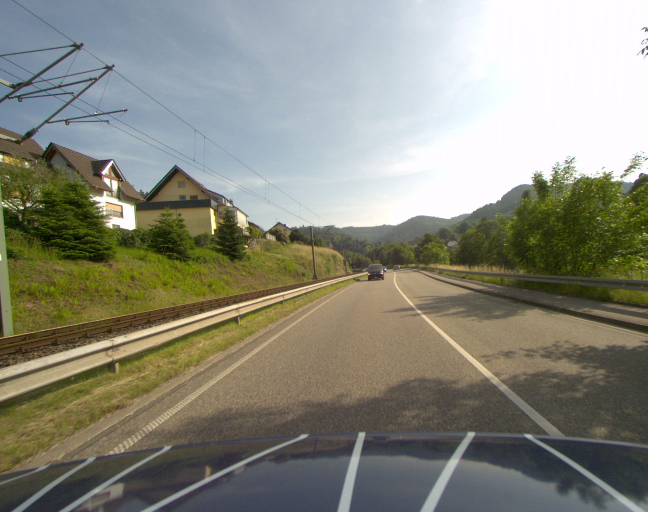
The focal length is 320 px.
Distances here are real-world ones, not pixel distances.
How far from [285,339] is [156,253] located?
71.4 ft

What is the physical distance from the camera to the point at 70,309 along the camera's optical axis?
14641 mm

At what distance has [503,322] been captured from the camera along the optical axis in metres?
8.65

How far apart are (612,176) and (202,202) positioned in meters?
53.1

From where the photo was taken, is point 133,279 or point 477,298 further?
point 133,279

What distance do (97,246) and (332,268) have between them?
40.5 meters

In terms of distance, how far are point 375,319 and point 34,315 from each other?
1246 centimetres

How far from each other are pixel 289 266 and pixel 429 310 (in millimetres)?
32523

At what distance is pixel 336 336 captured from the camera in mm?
7949

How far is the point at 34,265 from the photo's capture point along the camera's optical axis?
16244mm

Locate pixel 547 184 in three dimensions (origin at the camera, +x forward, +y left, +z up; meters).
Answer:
(15.47, -11.54, 3.65)

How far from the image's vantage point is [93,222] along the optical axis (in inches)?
772

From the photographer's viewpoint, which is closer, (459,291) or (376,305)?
(376,305)

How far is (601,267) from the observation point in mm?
12515

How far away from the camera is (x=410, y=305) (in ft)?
43.4

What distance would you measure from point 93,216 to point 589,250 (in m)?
25.2

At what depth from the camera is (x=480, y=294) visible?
16.6 m

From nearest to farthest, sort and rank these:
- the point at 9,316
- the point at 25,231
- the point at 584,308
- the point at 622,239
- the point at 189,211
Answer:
the point at 584,308 < the point at 9,316 < the point at 622,239 < the point at 25,231 < the point at 189,211

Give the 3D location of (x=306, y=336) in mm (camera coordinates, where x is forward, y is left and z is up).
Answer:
(8223, 376, -2041)

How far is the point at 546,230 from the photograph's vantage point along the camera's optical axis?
12756mm

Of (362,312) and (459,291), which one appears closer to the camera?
(362,312)

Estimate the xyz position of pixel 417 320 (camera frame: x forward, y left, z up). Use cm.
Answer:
(957, -293, -201)

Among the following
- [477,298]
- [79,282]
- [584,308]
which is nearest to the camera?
[584,308]
